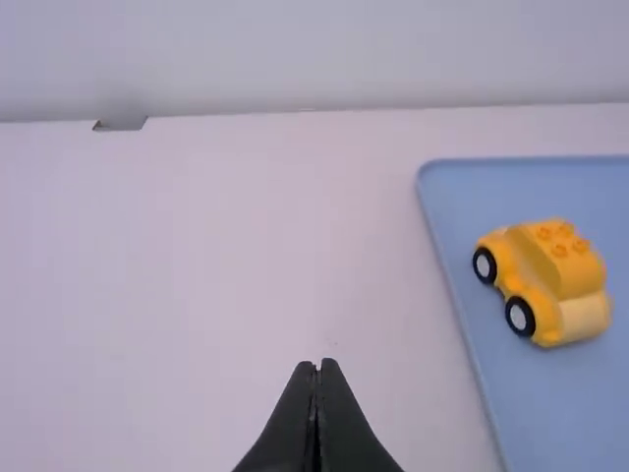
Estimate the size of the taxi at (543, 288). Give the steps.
True size ≈ 8.4 cm
Endpoints: (529, 223), (557, 345)
Size in pixels = sqrt((557 - 529)^2 + (345 - 223)^2) = 125 px
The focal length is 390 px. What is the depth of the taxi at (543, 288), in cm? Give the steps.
Depth = focal length * true size / size in pixels = 390 * 8.4 / 125 = 26.2 cm
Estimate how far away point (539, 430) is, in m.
0.230
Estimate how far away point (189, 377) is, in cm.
26.4
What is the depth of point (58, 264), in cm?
33.7
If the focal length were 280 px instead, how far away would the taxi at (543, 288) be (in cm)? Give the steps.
Depth = focal length * true size / size in pixels = 280 * 8.4 / 125 = 18.8 cm
